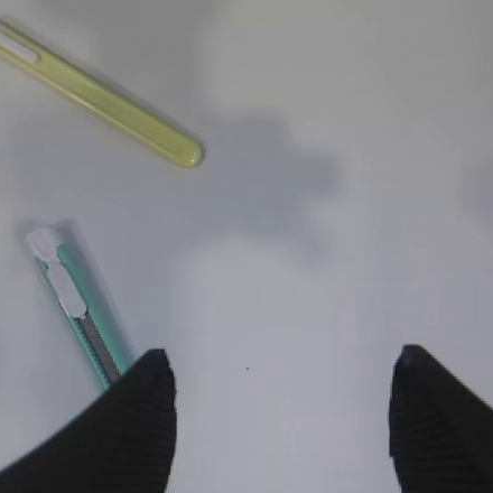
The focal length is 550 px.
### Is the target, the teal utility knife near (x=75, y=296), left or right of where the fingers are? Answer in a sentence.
With respect to the fingers, the teal utility knife near (x=75, y=296) is located on the left.

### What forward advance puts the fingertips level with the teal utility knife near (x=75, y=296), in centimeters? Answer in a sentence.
The forward distance from the fingertips along the gripper's axis to the teal utility knife near (x=75, y=296) is 14.1 centimeters.

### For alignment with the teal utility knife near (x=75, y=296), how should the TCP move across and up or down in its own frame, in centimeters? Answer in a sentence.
In the tool frame, pointing the fingers straight at the teal utility knife near (x=75, y=296) calls for a shift of 9.8 centimeters to the left and 6.2 centimeters down.

